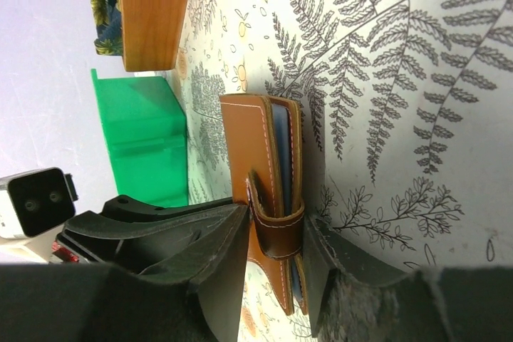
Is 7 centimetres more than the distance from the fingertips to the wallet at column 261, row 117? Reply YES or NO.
YES
